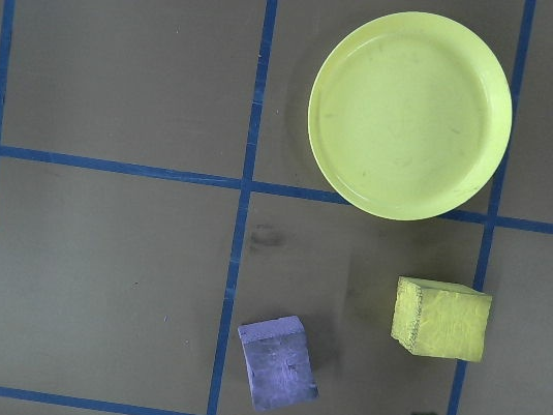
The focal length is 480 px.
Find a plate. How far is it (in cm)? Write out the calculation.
Location: (408, 115)
Endpoints: (335, 190), (483, 42)
Span in pixels = sqrt((483 - 335)^2 + (190 - 42)^2) = 209 px
Actual span ≈ 18.5 cm
Depth = focal length * actual span / span in pixels = 480 * 18.5 / 209 = 42.5 cm
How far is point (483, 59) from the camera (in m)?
0.430
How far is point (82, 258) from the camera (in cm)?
46.7
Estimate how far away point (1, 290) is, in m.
0.472
